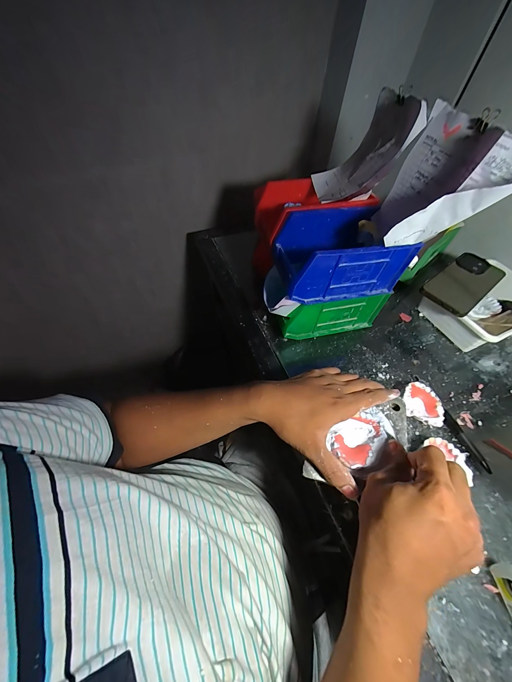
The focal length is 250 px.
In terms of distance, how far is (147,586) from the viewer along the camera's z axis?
0.195m

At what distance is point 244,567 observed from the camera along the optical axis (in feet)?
0.878

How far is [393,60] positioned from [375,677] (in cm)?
85.6

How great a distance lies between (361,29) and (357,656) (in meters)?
0.820

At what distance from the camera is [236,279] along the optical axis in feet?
1.713

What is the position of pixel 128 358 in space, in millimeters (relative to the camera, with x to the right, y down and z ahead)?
(-447, 61, 894)

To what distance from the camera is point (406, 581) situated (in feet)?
0.672

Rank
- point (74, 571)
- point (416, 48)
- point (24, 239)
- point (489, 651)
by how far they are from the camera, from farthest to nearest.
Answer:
1. point (24, 239)
2. point (416, 48)
3. point (489, 651)
4. point (74, 571)

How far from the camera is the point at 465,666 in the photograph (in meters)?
0.234

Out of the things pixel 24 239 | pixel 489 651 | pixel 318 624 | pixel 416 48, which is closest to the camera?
pixel 489 651

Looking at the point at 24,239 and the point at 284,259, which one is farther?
the point at 24,239

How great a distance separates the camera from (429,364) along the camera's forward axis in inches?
16.54

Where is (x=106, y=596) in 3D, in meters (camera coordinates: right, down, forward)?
(-0.100, 0.172, 0.171)

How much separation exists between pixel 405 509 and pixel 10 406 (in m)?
0.383

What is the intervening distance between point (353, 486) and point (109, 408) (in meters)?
0.322

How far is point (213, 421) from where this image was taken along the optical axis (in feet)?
1.044

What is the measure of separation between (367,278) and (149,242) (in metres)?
0.561

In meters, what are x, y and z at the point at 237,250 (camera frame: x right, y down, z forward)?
(-0.043, -0.203, 0.573)

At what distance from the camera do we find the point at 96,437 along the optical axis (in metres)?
0.306

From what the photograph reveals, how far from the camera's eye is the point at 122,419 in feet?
1.124

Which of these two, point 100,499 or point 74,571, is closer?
point 74,571

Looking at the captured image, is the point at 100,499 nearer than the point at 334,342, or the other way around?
the point at 100,499

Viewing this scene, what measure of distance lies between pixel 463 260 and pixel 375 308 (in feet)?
0.649
